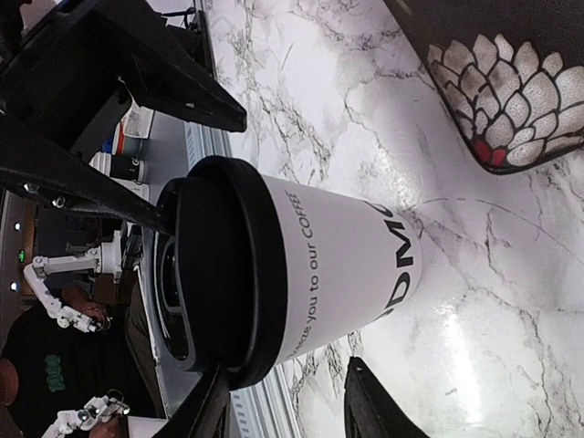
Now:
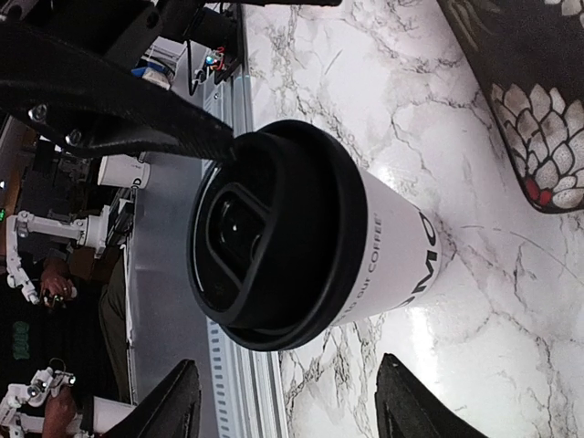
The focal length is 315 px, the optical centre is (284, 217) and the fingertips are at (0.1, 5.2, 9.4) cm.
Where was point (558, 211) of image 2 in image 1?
[515, 169]
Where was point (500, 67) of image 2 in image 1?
[435, 25]
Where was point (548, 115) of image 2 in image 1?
[496, 65]
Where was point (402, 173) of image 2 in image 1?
[361, 156]
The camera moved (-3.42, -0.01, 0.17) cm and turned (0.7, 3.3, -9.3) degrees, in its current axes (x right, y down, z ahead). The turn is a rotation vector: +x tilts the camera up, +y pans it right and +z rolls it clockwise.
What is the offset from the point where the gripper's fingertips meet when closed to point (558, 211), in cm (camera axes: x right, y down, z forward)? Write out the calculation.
In image 1: (515, 169)
Lens distortion: too large to triangulate
Estimated depth: about 9.9 cm
Right of the camera: about 11.7 cm
Down from the camera: about -0.2 cm
Offset = (right, down, depth) - fingertips = (11.7, -0.2, 9.9) - (0.1, 5.2, 9.4) = (11.6, -5.4, 0.5) cm
Between the fingers? no
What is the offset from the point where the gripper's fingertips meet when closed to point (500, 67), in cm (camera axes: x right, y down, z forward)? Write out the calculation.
In image 1: (435, 25)
Lens distortion: too large to triangulate
Estimated depth: about 13.4 cm
Right of the camera: about 12.1 cm
Down from the camera: about -8.4 cm
Offset = (right, down, depth) - fingertips = (12.1, -8.4, 13.4) - (0.1, 5.2, 9.4) = (12.0, -13.6, 4.0) cm
Between the fingers? no
